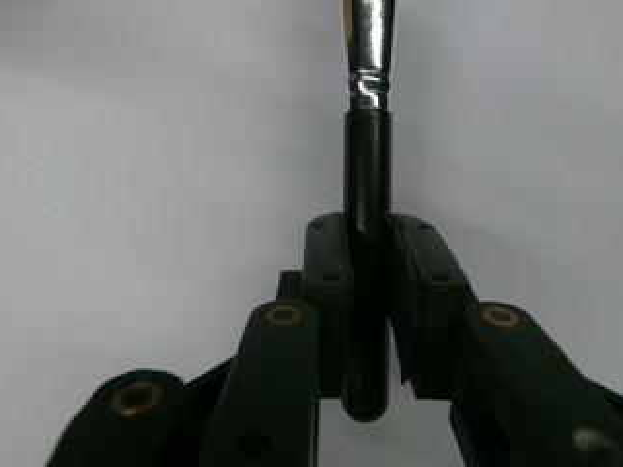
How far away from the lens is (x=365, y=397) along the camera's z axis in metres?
0.090

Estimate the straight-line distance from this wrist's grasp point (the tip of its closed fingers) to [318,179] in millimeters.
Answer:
37

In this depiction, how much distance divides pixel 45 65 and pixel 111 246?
0.232 feet

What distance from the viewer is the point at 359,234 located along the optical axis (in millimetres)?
90

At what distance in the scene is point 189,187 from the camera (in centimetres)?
14.1

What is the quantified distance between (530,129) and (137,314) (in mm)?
140

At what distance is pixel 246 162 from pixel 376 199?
6.5 cm

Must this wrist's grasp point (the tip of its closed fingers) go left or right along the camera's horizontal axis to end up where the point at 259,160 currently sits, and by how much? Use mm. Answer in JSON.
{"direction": "left", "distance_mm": 31}

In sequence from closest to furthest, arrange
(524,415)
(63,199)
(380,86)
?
(524,415) < (380,86) < (63,199)

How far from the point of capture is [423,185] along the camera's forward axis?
0.442 ft

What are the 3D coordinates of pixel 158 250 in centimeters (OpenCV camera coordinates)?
(-4.9, 0.5, 13.8)

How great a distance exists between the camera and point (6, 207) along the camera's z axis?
0.475 feet

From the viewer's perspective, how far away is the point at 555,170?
132 millimetres

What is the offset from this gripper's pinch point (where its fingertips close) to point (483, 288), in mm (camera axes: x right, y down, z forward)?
(39, 11, 16)

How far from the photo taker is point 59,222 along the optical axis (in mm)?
142

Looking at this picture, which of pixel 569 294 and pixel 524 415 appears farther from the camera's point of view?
pixel 569 294

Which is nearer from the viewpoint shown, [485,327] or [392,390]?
[485,327]

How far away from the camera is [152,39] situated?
151 millimetres

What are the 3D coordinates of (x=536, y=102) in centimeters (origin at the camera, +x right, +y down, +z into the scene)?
(7.4, -4.4, 13.6)

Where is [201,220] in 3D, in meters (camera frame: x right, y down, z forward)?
(-0.035, -0.004, 0.139)

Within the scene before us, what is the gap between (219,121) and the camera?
14.4 cm

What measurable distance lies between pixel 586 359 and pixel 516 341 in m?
0.084

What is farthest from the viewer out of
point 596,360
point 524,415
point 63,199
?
point 63,199

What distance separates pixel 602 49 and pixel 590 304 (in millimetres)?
86

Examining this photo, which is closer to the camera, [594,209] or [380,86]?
[380,86]

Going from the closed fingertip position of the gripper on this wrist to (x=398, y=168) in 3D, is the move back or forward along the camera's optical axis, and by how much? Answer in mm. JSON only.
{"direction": "forward", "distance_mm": 24}

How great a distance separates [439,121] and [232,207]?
73 millimetres
